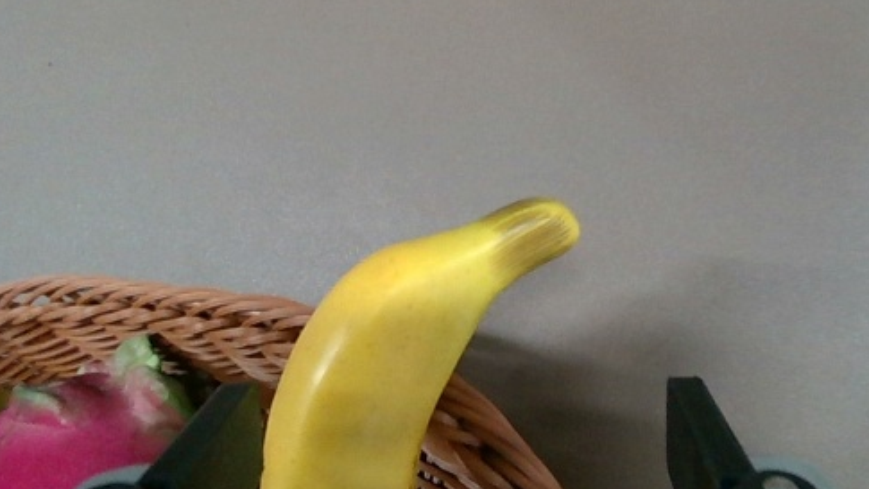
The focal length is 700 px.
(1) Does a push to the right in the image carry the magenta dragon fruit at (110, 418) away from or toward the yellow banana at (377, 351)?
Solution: Toward.
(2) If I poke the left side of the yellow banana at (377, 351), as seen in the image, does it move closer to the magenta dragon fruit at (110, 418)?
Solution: No.
